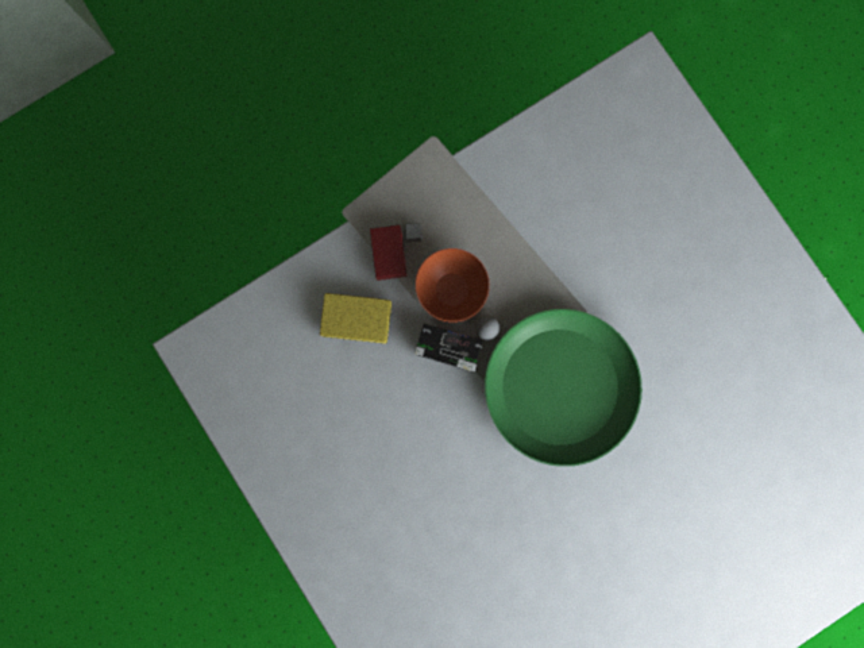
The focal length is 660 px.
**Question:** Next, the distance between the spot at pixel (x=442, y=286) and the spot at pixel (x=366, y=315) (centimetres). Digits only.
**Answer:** 14

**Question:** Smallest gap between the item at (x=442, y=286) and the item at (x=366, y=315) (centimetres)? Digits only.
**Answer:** 5

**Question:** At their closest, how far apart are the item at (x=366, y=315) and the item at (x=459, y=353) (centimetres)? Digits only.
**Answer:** 5

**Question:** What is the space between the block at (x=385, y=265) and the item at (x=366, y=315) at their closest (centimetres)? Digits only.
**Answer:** 3

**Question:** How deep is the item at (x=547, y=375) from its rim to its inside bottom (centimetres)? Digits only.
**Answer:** 3

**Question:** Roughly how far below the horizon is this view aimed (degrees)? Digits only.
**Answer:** 85

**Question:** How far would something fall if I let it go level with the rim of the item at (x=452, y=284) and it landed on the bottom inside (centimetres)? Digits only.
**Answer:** 6

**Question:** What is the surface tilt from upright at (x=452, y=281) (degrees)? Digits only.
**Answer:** 89

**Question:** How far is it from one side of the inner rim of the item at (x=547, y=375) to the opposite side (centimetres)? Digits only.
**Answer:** 26

